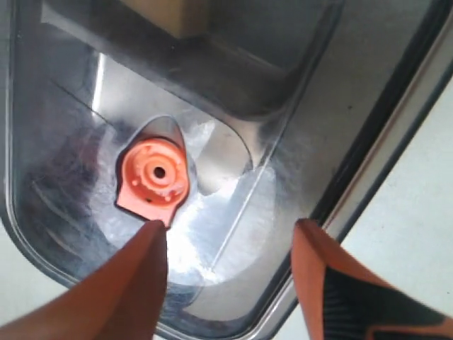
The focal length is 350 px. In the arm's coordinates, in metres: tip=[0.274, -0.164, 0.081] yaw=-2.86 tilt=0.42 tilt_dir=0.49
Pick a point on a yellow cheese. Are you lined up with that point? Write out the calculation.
Yellow cheese: at (182, 18)
Where the gripper would land: (293, 147)
Offset right in the picture ≈ -0.065 m
Offset up in the picture ≈ 0.066 m
Picture right, in the arm's axes = (cos(yaw), sin(yaw)) = (cos(-2.86), sin(-2.86)) = (-0.961, -0.278)
Picture up, in the arm's axes = (-sin(yaw), cos(yaw)) = (0.278, -0.961)
Move = offset right * picture right + offset up * picture up = -0.065 * (-0.961, -0.278) + 0.066 * (0.278, -0.961) = (0.081, -0.045) m
New position = tip + move = (0.274, -0.164) + (0.081, -0.045) = (0.355, -0.209) m
Distance to move = sqrt(0.081^2 + (-0.045)^2) = 0.093 m
Lined up (within 0.02 m)? 0.093 >= 0.02, so no
